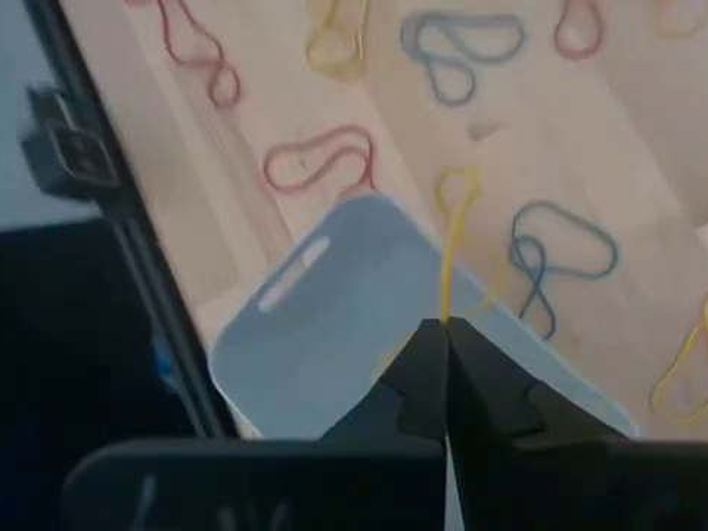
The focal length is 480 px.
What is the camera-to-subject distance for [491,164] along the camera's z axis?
0.312m

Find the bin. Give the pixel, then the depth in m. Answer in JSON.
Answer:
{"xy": [320, 319], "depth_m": 0.335}

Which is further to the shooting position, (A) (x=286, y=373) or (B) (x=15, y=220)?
(B) (x=15, y=220)

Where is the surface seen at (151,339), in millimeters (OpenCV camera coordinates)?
(-150, 56, 370)

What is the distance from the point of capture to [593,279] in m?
0.290

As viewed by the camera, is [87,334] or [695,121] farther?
[87,334]

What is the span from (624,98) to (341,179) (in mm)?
193

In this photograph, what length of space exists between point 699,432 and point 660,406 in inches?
1.03

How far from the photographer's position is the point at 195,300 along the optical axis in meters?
0.365

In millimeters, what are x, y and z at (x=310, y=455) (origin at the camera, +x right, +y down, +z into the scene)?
(-3, 14, 35)

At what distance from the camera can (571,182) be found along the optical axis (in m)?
0.297

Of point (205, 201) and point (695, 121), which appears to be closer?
point (695, 121)

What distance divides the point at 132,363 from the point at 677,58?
0.432 meters

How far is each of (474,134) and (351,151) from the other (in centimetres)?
8.5

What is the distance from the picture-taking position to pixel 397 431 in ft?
0.197

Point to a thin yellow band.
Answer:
(449, 235)

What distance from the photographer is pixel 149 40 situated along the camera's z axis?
0.389 metres

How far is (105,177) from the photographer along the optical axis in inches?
14.27

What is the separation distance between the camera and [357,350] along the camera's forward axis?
32.7 cm
